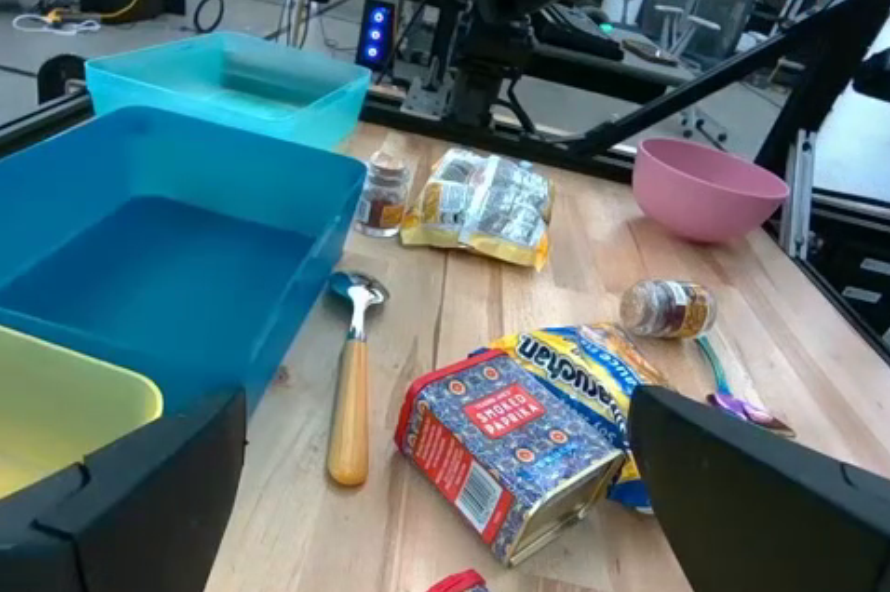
> What's the lateral misalignment of the jar located at (x=667, y=308) relative to the jaws?
[A] left by 18.3 cm
[B] right by 18.3 cm
[B] right by 18.3 cm
> From the tips of the fingers, how far forward along the approach axis is the jar located at (x=667, y=308)?
[A] 29.8 cm
[B] 16.9 cm
[A] 29.8 cm
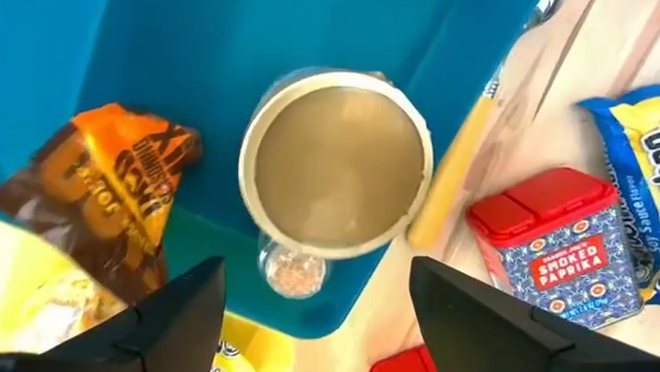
> What's the lateral misalignment of the orange seasoning packet relative to the jaws?
[A] right by 8.0 cm
[B] left by 8.0 cm
[B] left by 8.0 cm
> From the tips of the fingers, how far forward along the approach axis is the orange seasoning packet?
[A] 3.2 cm
[B] 6.8 cm
[A] 3.2 cm
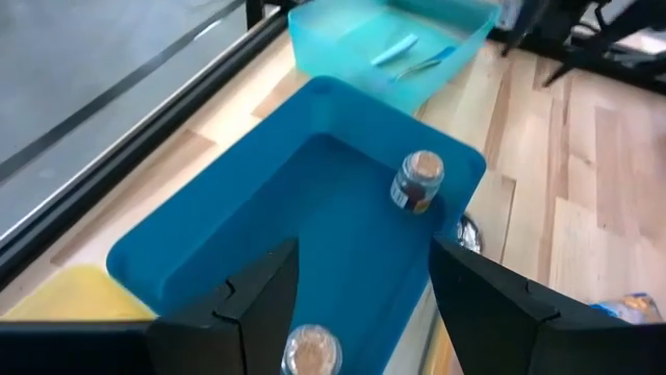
> What's the lateral misalignment of the small jar located at (x=417, y=181) relative to the jaws?
[A] left by 6.1 cm
[B] right by 6.1 cm
[B] right by 6.1 cm
> From the tips of the fingers, how far forward along the approach axis is the small jar located at (x=417, y=181)?
[A] 8.5 cm
[B] 18.4 cm
[C] 12.5 cm
[D] 27.0 cm
[B] 18.4 cm
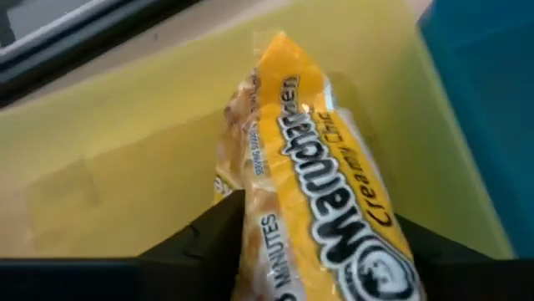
> What's the lateral misalignment of the yellow ramen packet relative to the jaws?
Right by 0.2 cm.
